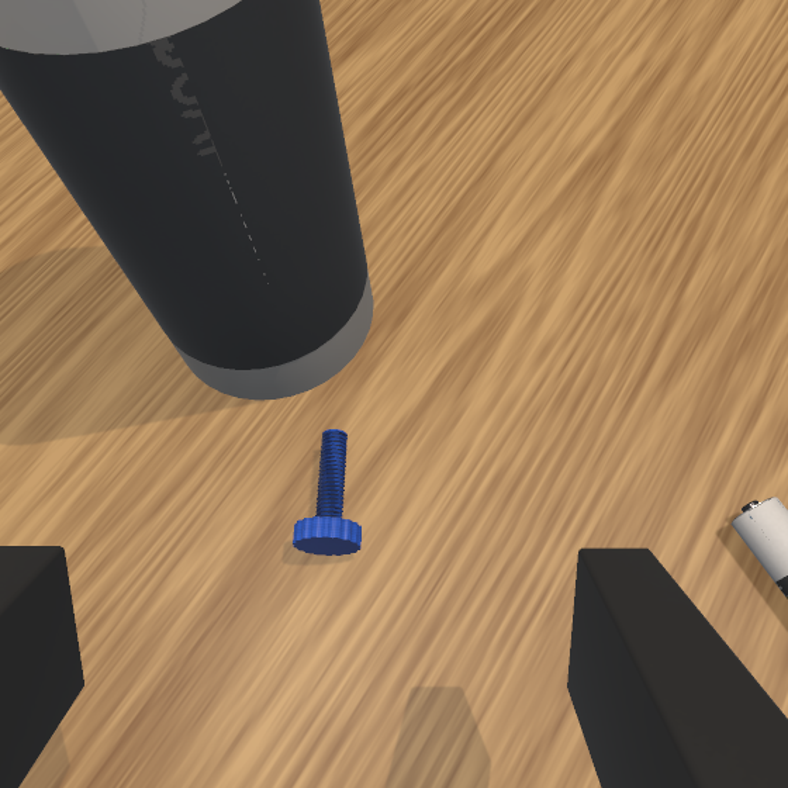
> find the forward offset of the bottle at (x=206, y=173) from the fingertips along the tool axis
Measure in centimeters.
3.4
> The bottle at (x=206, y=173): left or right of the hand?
left
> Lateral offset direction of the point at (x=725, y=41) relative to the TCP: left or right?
right
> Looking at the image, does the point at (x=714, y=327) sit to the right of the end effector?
Yes
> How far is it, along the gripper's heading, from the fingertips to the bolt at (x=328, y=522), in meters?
0.049
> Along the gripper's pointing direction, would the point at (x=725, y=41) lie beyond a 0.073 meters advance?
Yes
